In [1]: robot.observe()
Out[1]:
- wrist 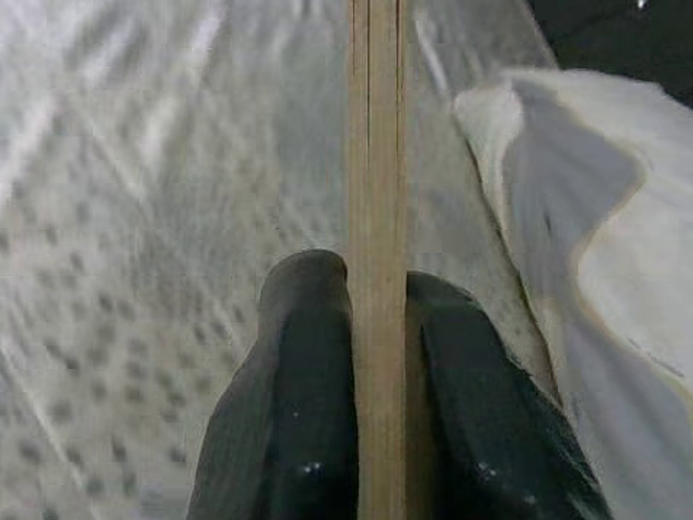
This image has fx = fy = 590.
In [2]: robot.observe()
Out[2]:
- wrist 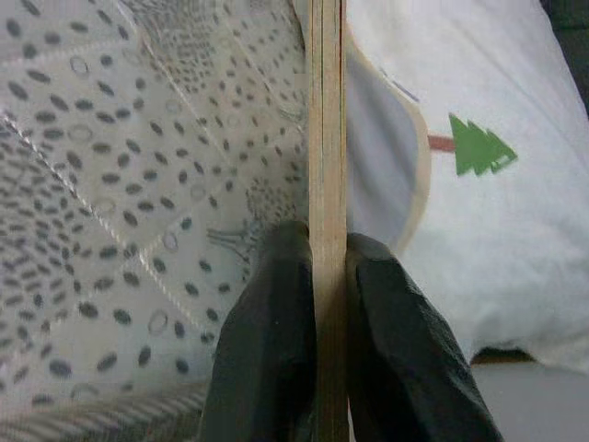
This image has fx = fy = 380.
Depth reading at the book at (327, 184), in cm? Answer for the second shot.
The book at (327, 184) sits about 9.1 cm away.
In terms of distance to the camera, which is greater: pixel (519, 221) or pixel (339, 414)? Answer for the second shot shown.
Pixel (519, 221), by depth.
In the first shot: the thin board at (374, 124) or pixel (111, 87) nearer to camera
Closer: the thin board at (374, 124)
